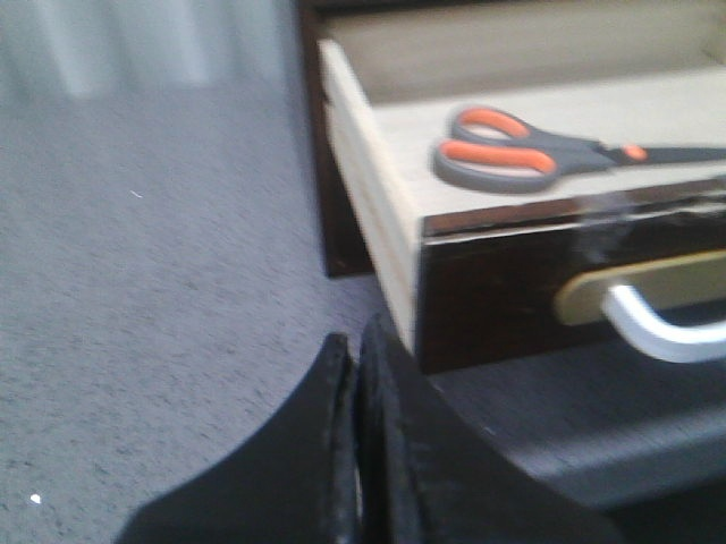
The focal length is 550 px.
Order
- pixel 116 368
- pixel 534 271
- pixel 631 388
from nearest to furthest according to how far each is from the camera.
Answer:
1. pixel 534 271
2. pixel 631 388
3. pixel 116 368

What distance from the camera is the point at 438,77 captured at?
39.2 centimetres

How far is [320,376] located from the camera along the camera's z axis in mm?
95

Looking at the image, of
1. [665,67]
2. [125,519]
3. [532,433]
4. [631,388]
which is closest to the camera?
[125,519]

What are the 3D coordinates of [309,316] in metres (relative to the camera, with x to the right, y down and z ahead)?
(-0.039, 0.050, 0.396)

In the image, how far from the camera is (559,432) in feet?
1.035

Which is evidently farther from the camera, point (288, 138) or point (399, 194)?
point (288, 138)

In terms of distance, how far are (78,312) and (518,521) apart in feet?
1.377

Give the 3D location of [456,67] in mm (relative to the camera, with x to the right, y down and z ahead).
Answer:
(65, -126, 391)

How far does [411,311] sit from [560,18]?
0.891ft

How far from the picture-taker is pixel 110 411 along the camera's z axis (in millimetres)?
337

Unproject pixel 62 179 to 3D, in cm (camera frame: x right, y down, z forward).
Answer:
(-30.5, -6.8, 56.8)

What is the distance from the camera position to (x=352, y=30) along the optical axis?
1.161 ft

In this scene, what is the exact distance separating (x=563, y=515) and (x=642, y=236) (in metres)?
0.169

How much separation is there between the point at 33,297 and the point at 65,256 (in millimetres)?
50

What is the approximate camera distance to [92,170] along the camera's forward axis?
58.1cm

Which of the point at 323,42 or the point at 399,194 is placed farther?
the point at 323,42

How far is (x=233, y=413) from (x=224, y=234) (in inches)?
7.49

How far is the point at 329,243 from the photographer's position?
410 mm

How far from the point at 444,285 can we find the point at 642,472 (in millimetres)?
204

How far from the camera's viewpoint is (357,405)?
10.5cm

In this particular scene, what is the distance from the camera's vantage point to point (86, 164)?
59.3 centimetres

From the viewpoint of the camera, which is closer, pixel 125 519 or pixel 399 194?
pixel 399 194
